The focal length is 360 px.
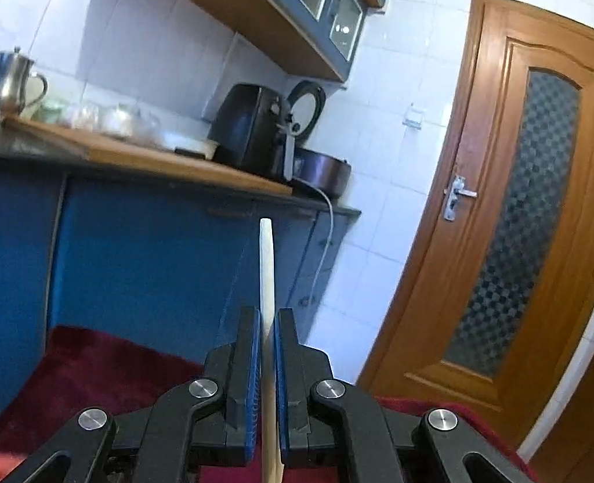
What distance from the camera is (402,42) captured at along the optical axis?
1.38 m

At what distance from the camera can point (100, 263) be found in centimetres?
47.2

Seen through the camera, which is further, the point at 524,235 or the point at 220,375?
the point at 524,235

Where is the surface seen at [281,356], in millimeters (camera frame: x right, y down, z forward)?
(-4, 33, 98)

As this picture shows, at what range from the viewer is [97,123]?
0.67 metres

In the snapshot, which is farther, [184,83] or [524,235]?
[524,235]

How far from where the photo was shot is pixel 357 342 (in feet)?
4.98

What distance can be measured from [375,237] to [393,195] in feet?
0.62

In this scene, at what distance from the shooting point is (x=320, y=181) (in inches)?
52.13

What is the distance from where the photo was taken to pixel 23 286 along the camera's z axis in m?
0.36

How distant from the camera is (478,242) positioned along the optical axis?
1.28 metres

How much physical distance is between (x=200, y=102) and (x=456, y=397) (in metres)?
1.55

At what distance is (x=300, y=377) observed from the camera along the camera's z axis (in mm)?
89

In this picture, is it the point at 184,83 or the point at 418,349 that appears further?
the point at 418,349

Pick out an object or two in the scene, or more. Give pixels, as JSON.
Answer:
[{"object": "chopstick", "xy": [267, 269]}]

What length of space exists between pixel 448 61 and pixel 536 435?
166.3 centimetres

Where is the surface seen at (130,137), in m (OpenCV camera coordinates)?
(-0.388, -0.241, 0.750)

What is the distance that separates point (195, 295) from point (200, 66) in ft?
2.73
